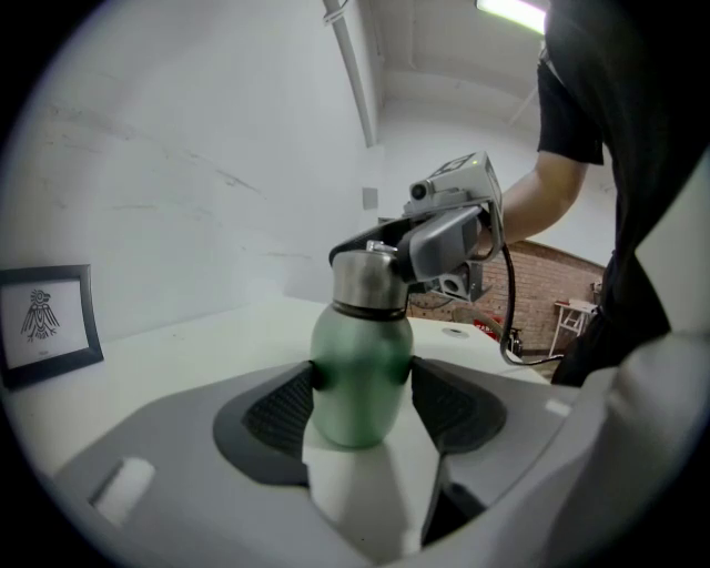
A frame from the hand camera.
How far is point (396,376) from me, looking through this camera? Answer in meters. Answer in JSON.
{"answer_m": 0.081}

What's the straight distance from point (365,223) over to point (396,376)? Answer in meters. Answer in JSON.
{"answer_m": 1.570}

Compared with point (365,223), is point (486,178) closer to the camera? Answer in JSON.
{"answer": true}

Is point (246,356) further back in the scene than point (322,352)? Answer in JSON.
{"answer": true}

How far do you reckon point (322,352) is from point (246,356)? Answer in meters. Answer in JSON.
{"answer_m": 0.172}

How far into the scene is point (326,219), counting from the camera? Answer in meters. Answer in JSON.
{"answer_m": 0.765}

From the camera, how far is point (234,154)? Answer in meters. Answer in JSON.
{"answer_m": 0.246}

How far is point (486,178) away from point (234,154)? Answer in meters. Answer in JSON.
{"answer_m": 0.425}

